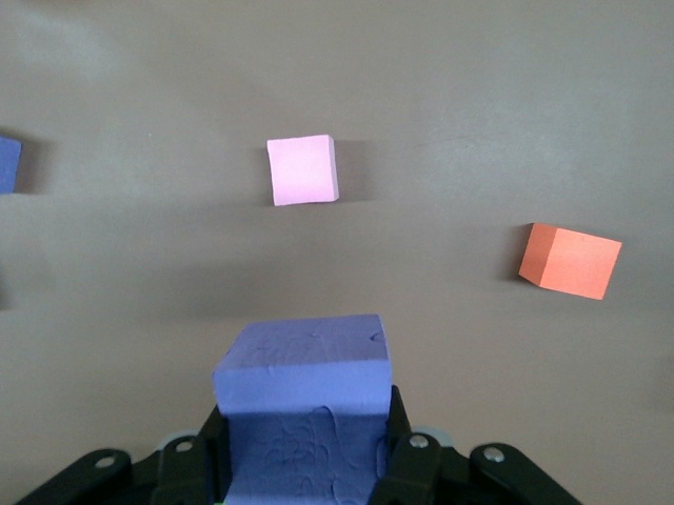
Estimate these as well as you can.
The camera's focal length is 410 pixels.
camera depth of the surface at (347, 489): 5.0 in
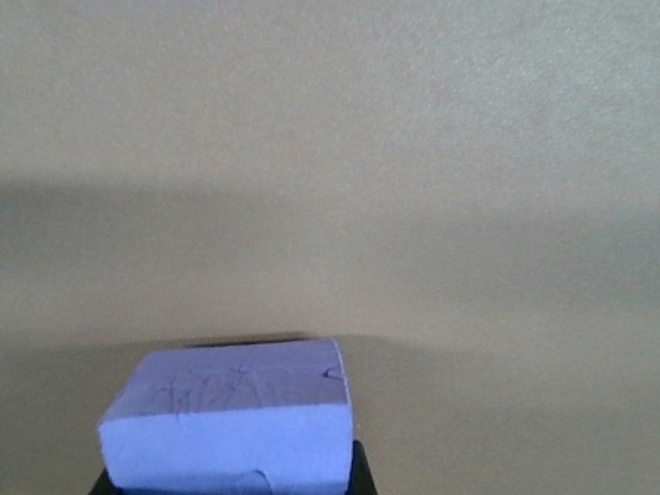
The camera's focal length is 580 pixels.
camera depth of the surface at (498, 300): 7.7 in
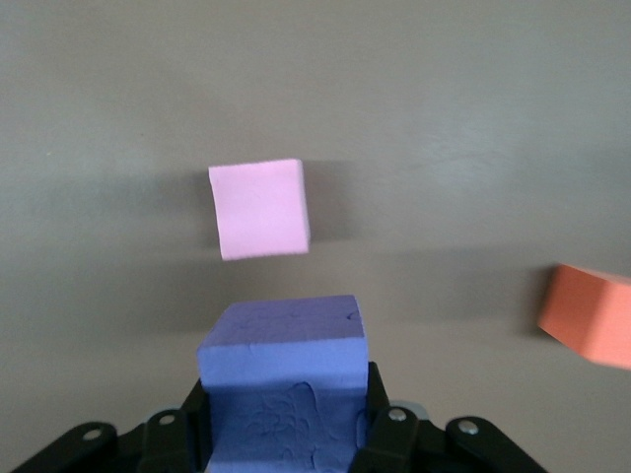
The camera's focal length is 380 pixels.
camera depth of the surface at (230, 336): 5.2 in
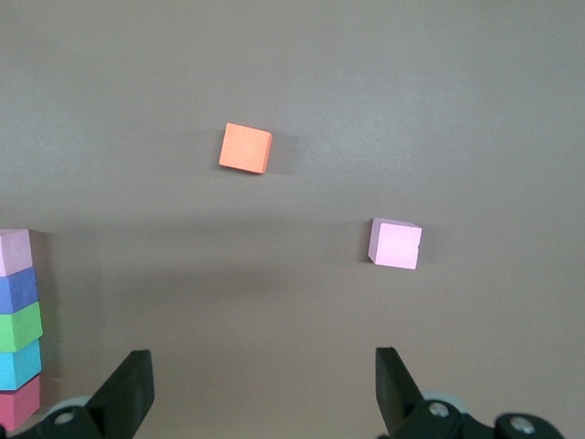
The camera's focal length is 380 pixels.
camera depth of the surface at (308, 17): 22.2 in
